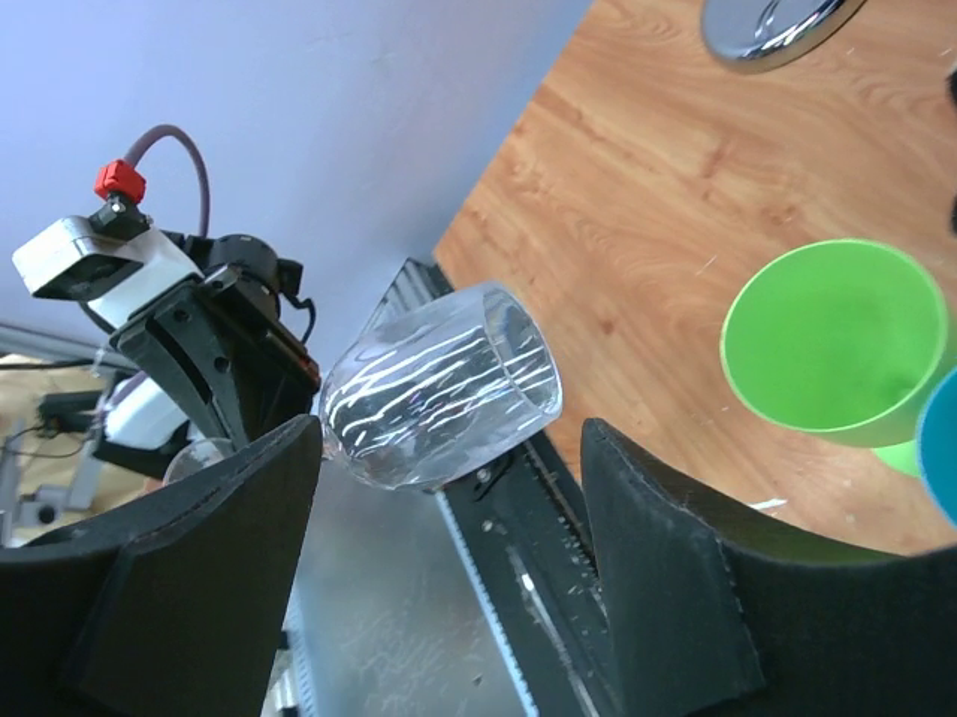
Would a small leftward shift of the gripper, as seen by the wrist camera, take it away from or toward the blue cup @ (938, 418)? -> Away from
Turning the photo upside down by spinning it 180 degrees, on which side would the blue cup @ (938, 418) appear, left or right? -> Left
